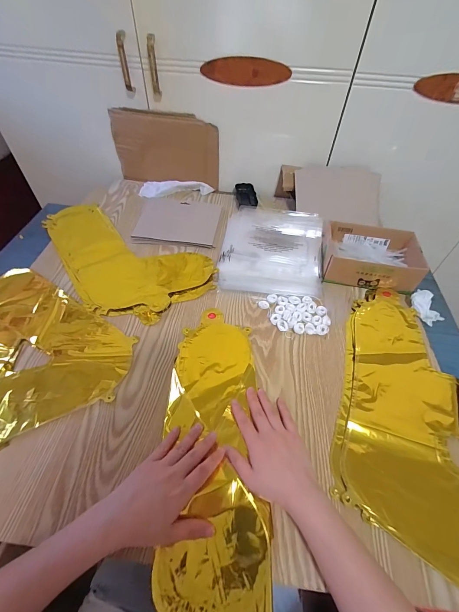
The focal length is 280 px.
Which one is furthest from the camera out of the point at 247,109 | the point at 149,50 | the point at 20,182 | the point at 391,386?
the point at 20,182

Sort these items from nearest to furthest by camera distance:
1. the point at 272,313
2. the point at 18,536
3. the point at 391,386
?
the point at 18,536
the point at 391,386
the point at 272,313

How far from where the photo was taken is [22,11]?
2.697 feet

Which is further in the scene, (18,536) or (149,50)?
(149,50)

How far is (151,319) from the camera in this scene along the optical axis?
51.8 cm

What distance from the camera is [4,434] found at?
0.386 meters

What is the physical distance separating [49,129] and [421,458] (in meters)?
1.357

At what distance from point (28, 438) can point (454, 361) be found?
2.340ft

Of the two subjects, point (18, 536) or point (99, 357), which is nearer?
point (18, 536)

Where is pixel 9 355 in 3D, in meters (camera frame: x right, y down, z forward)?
(-0.361, 0.082, 0.460)

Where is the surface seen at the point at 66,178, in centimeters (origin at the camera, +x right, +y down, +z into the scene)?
(-63.1, -49.4, 108.3)

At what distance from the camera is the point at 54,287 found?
1.807ft

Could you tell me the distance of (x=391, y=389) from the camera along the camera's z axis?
447mm

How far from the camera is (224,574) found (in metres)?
0.301

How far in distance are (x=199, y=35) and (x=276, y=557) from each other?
3.166ft

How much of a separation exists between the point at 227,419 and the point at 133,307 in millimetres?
272

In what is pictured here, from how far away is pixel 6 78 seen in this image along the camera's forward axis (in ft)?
2.695

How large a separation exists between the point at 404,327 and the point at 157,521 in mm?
492

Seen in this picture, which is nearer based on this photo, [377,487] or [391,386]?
[377,487]

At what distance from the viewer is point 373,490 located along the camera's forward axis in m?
0.358

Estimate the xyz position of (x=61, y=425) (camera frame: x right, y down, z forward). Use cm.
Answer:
(-23.9, 16.9, 39.8)

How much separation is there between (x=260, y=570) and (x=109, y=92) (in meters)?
1.455

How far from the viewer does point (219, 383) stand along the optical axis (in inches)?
17.45
